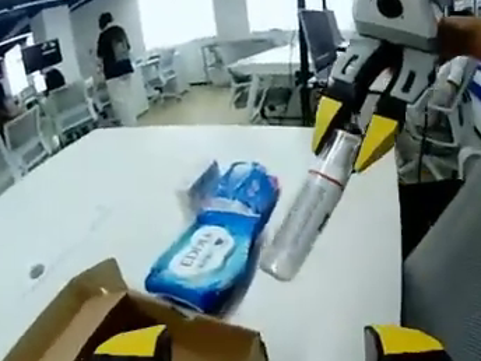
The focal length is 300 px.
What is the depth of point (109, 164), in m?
0.77
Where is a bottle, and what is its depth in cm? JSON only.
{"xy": [320, 193], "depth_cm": 20.3}
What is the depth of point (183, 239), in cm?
41.9
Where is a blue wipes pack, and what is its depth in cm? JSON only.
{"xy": [196, 274], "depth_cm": 35.8}
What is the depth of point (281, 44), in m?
4.08
